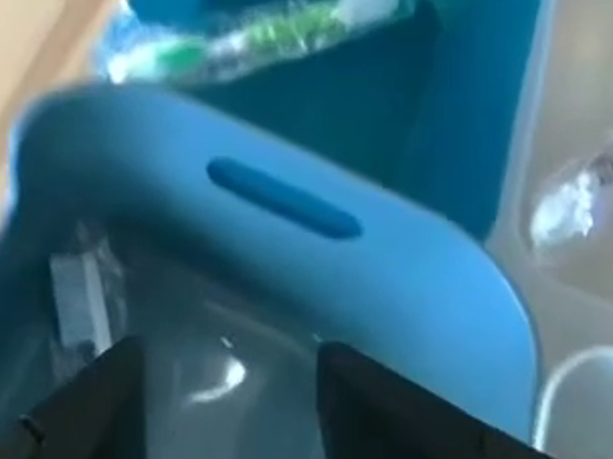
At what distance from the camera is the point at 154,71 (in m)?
0.182

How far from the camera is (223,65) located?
0.212 meters

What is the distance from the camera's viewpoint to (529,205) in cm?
21.3

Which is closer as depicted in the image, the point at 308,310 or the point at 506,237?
the point at 506,237

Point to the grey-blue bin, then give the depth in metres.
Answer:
(274,201), 0.189 metres

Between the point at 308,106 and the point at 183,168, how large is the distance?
0.109 m

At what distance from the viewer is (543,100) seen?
33.4 cm

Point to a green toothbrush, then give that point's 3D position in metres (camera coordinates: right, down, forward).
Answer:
[255,35], at (-0.018, -0.067, 0.230)

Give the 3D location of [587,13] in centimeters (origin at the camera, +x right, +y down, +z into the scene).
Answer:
(13.0, -10.2, 34.6)

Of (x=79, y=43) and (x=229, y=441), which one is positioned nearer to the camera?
(x=229, y=441)

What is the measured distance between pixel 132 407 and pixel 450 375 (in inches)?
5.41

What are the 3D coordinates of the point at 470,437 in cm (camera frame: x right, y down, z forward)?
(1.7, 2.3, 7.5)

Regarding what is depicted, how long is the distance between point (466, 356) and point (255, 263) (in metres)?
0.069

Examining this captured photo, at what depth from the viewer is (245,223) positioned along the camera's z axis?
198mm

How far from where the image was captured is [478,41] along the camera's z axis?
288 mm

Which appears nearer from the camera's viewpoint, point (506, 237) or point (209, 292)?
point (506, 237)

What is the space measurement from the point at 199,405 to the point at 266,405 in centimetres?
2.3

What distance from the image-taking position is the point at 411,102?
0.985 ft

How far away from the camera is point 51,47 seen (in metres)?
0.254
